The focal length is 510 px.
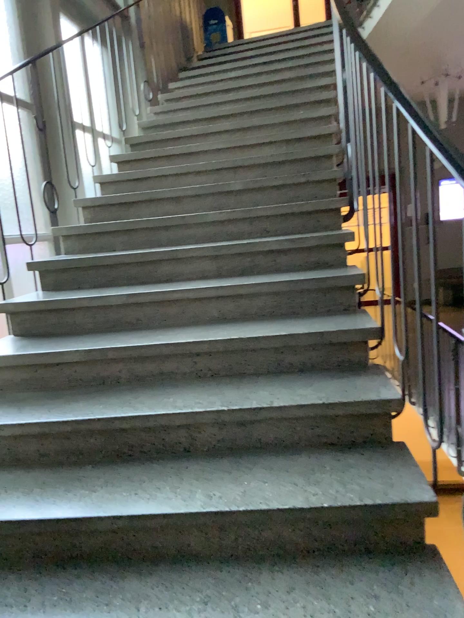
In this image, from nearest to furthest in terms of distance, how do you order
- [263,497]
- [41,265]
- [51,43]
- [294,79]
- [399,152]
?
[263,497], [399,152], [41,265], [51,43], [294,79]

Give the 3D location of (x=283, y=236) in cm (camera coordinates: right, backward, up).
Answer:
(24, -240, 31)

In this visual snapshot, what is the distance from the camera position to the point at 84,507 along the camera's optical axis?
139 cm

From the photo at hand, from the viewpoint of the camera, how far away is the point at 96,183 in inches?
137

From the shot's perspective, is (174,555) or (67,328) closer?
(174,555)

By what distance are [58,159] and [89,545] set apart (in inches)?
114

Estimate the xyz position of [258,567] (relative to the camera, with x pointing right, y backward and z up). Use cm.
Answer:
(7, -134, -69)

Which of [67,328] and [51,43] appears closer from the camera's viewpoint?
[67,328]

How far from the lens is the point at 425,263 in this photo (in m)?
1.30

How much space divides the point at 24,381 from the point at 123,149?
7.84 feet

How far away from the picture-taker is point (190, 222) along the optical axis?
283cm

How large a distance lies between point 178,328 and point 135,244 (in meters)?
0.80

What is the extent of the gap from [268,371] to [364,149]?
930 millimetres

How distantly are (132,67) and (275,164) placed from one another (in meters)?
1.91

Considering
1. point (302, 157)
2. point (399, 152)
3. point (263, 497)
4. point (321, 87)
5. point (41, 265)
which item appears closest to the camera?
point (263, 497)

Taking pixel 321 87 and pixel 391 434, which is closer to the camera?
pixel 391 434

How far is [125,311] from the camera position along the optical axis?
7.34 ft

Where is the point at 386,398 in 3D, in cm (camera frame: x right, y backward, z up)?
(48, -159, -30)

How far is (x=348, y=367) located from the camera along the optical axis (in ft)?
6.11

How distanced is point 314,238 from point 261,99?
7.75 feet

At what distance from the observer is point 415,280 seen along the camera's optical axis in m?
1.38

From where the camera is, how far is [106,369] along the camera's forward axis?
6.54 ft

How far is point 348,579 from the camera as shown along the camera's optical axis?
4.09ft
